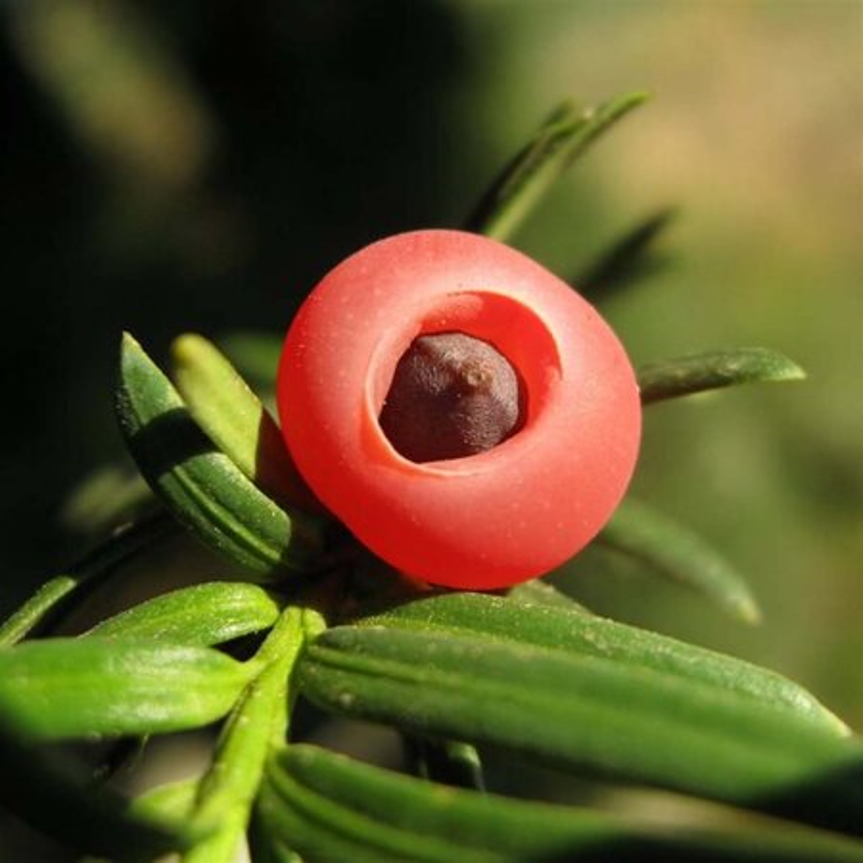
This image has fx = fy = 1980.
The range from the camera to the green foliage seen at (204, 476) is 0.06 m.
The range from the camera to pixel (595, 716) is 0.05 m.
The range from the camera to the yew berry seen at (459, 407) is 0.06 m.
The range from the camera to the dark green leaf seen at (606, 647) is 0.05 m.
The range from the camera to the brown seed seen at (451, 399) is 0.06 m.
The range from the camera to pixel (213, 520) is 0.06 m.
